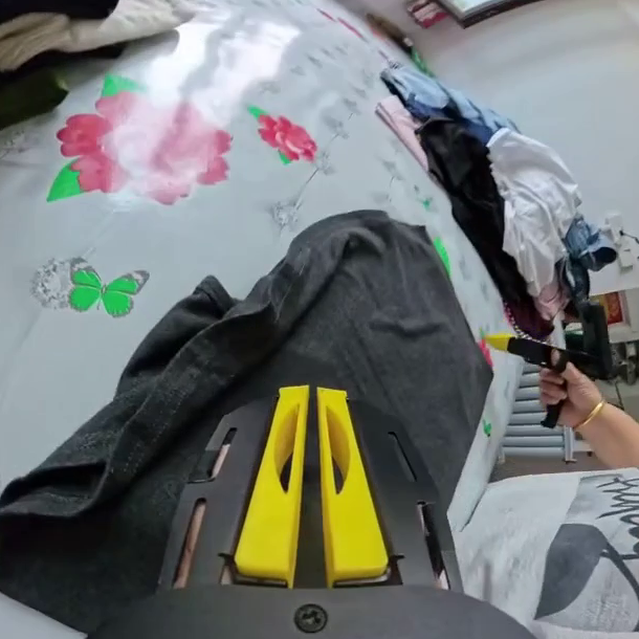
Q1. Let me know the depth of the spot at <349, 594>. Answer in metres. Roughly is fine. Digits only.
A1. 0.04

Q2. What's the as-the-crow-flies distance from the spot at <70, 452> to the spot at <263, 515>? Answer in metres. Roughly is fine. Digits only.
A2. 0.14

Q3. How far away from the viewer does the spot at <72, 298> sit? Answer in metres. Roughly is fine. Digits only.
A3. 0.15

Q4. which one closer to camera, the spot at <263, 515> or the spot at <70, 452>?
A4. spot at <263, 515>

